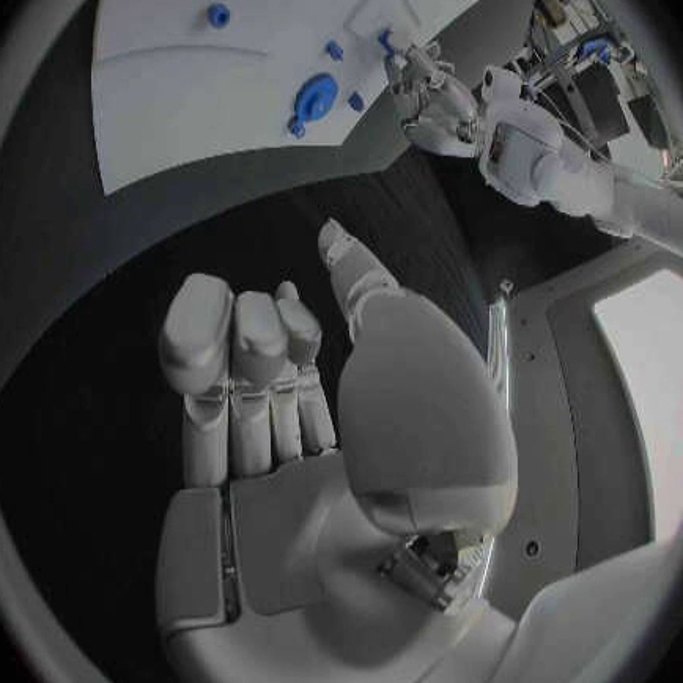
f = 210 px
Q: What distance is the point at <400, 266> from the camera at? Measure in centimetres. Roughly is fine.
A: around 123 centimetres
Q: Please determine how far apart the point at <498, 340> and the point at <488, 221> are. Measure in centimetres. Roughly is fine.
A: around 122 centimetres
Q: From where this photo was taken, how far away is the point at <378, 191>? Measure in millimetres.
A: around 1250 millimetres
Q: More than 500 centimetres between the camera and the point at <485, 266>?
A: nope
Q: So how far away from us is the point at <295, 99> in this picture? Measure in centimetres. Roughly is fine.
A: around 18 centimetres
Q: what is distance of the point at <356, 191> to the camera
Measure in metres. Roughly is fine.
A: around 1.10 metres
